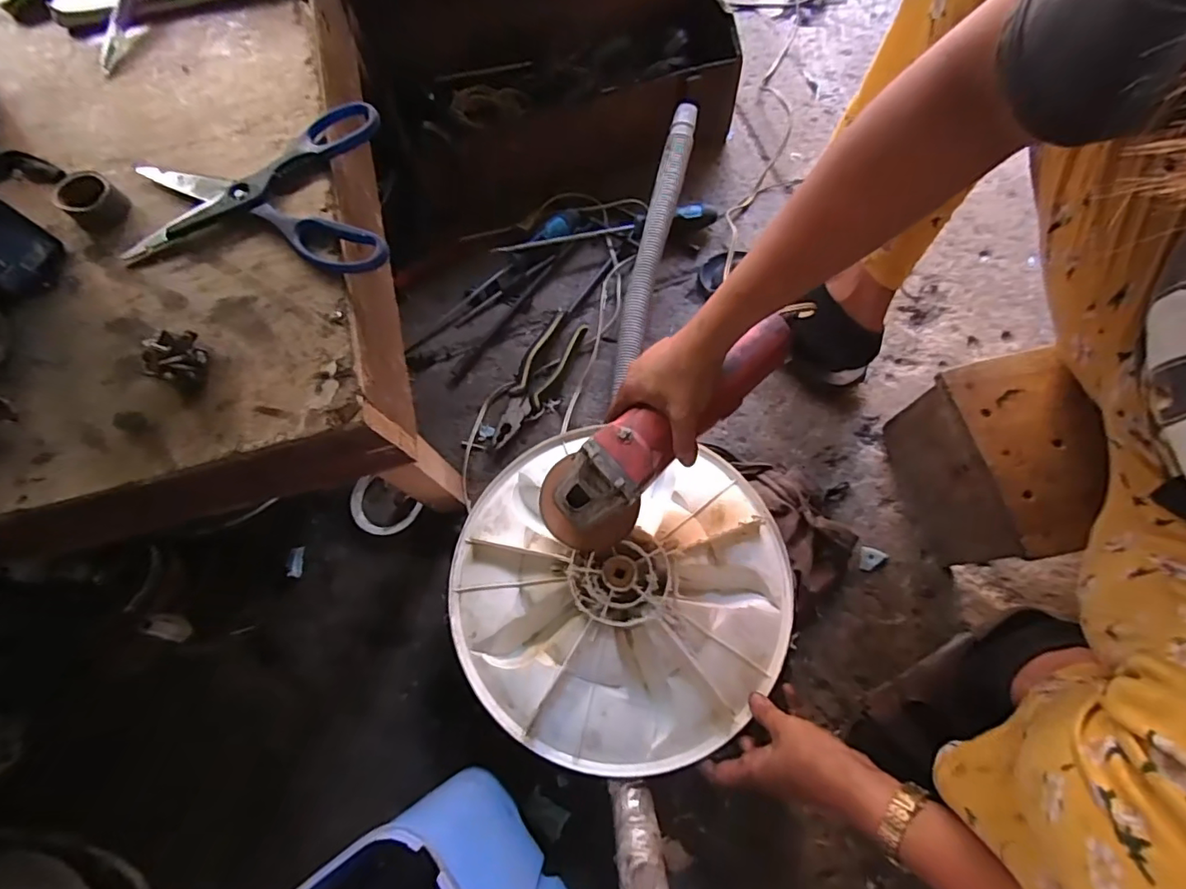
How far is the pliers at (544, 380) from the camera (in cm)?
67.4
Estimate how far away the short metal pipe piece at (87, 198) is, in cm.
38.0
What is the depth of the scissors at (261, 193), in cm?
38.0
